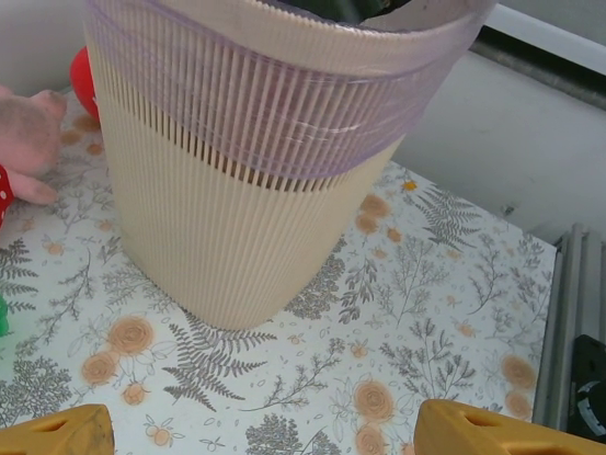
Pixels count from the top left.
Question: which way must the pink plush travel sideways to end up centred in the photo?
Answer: Right.

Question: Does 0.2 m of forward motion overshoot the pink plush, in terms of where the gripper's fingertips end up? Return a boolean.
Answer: False

